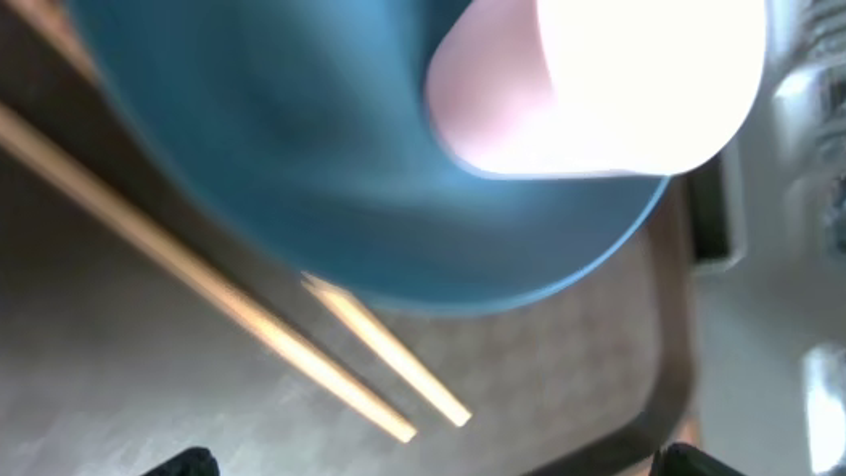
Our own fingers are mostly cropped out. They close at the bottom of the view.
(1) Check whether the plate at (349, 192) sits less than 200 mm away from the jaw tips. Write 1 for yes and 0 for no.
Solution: 1
